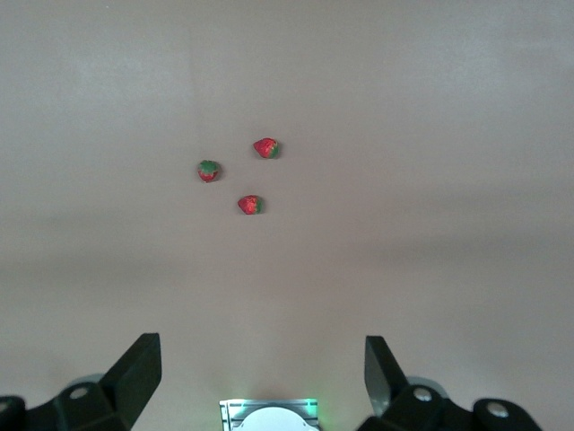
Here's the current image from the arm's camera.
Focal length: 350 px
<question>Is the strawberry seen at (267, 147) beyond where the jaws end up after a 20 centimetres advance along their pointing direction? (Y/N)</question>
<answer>Y.</answer>
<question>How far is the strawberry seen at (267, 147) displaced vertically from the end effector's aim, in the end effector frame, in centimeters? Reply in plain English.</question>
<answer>From the hand camera's perspective, the strawberry seen at (267, 147) is offset from the gripper centerline by 12.2 centimetres up.</answer>
